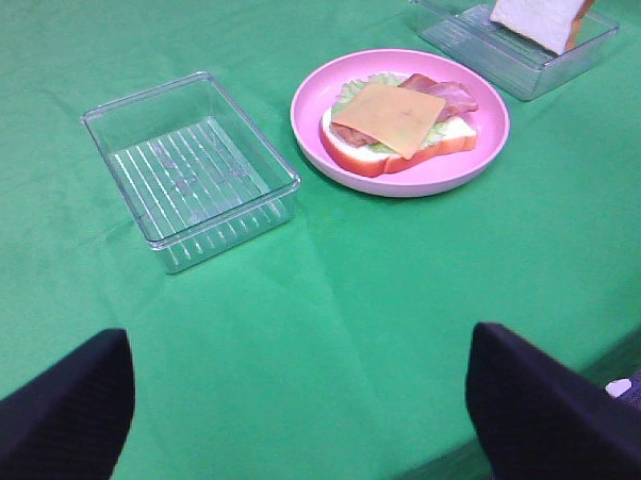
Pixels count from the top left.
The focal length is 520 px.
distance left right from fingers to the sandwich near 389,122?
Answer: 9.3 cm right
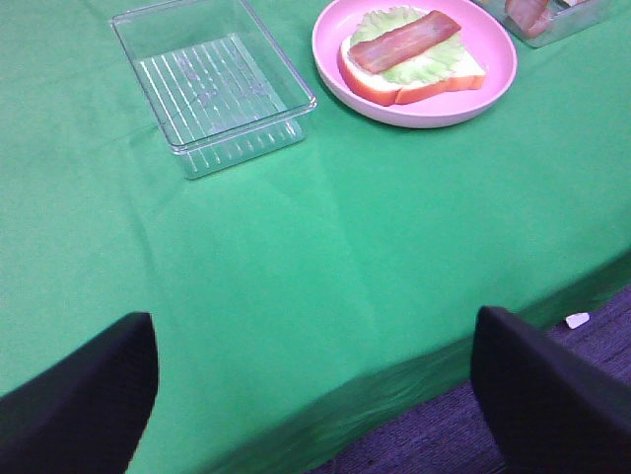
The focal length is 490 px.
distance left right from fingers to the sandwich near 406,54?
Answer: 10.0 cm right
